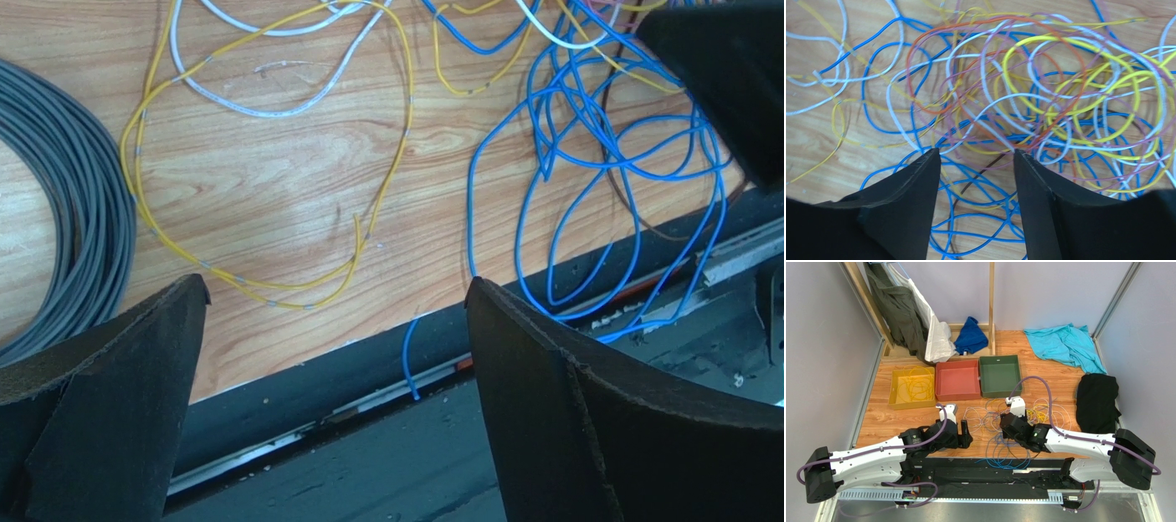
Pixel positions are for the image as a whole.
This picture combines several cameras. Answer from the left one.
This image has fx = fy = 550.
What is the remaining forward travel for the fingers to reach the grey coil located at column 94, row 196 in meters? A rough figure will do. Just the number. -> 0.04
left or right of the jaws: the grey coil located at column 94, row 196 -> left
